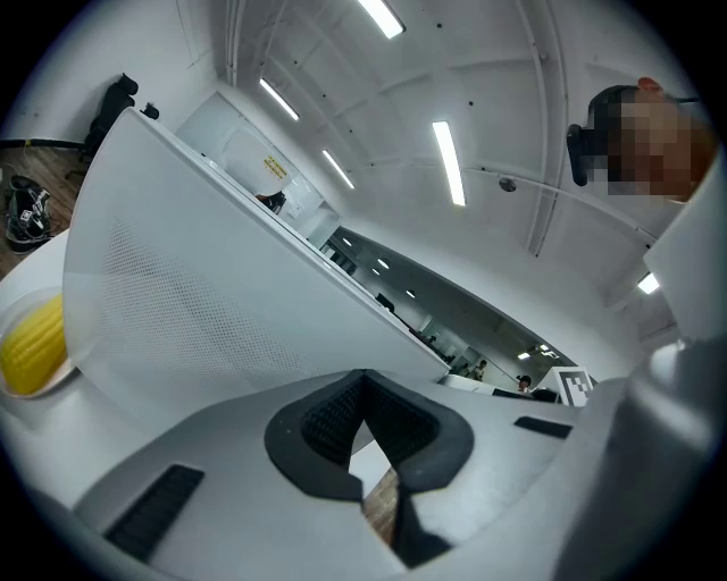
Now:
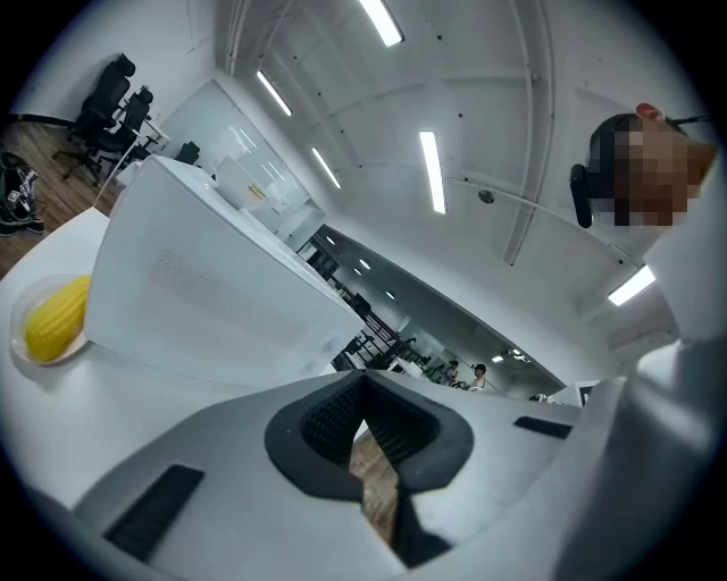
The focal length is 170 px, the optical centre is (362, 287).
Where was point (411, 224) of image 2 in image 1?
[429, 219]
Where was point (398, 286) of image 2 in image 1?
[418, 284]
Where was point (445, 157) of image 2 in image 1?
[460, 147]
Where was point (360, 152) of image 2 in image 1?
[371, 150]
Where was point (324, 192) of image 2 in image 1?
[338, 193]
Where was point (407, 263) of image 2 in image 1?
[427, 260]
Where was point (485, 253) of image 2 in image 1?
[508, 245]
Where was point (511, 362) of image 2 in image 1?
[538, 359]
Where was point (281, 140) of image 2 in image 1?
[290, 145]
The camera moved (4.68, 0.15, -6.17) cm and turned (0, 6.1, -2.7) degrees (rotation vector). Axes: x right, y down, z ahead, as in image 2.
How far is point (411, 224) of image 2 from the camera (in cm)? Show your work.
In image 1: (429, 219)
Lens distortion: small
Without the rotation = (429, 219) rotated by (0, -6.1, 2.7) degrees = (412, 224)
Shift in x = 412 - 411 = 1 px, too small to triangulate
Estimated depth ≈ 406.3 cm
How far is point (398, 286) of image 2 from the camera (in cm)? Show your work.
In image 1: (418, 284)
Lens distortion: small
Without the rotation = (418, 284) rotated by (0, -6.1, 2.7) degrees = (399, 286)
Shift in x = 399 - 398 = 1 px, too small to triangulate
Estimated depth ≈ 554.8 cm
